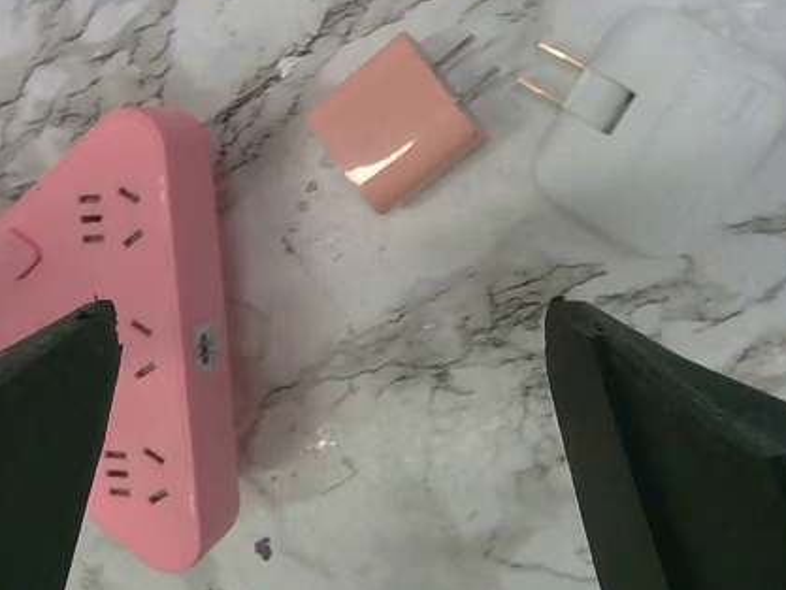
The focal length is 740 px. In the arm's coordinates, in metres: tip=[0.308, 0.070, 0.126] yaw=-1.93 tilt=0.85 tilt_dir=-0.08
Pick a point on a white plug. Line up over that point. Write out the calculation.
White plug: pixel (671, 117)
Spot straight below the gripper: (452, 262)
Gap right in the picture ≈ 0.069 m
Gap up in the picture ≈ 0.046 m
Picture right, in the arm's axes = (cos(yaw), sin(yaw)) = (cos(-1.93), sin(-1.93)) = (-0.352, -0.936)
Picture up, in the arm's axes = (-sin(yaw), cos(yaw)) = (0.936, -0.352)
Move = gap right × picture right + gap up × picture up = 0.069 × (-0.352, -0.936) + 0.046 × (0.936, -0.352) = (0.019, -0.081) m
Goal = tip + move = (0.308, 0.070) + (0.019, -0.081) = (0.327, -0.011) m
Distance to move = √(0.019² + (-0.081)²) = 0.083 m
Lined up before moving (within 0.02 m)? 0.083 ≥ 0.02, so no
